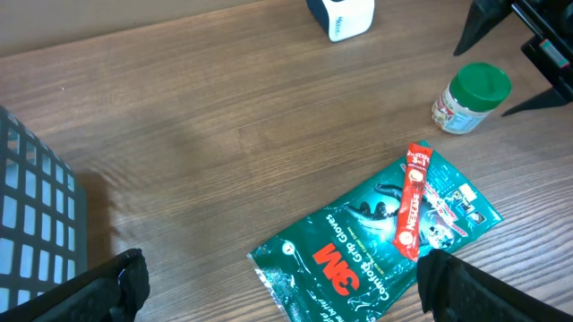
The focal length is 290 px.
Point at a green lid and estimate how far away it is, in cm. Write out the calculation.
Pixel: (480, 85)
Edge pixels: (462, 68), (498, 104)
Span in the image = sqrt((498 - 462)^2 + (104 - 68)^2) = 51 px
True span ≈ 6.2 cm
Distance from the camera = focal length * true span / span in the image = 290 * 6.2 / 51 = 35.3 cm
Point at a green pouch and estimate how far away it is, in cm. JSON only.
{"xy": [335, 272], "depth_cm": 32.8}
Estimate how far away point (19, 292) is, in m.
0.23
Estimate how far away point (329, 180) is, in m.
0.40
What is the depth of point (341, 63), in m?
0.50
